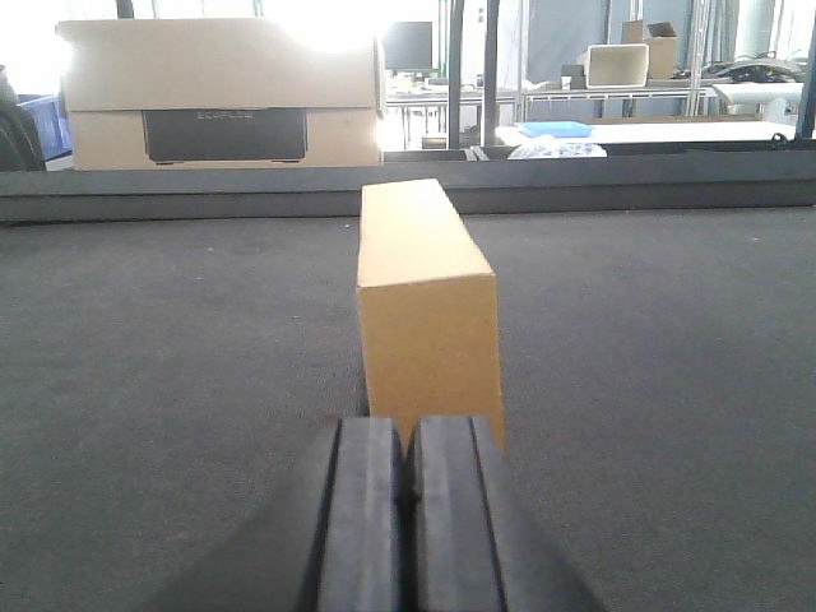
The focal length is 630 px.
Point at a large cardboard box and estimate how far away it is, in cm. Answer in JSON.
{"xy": [218, 97], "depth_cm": 93.9}
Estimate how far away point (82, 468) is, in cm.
38.8
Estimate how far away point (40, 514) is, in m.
0.348
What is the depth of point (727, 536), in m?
0.316
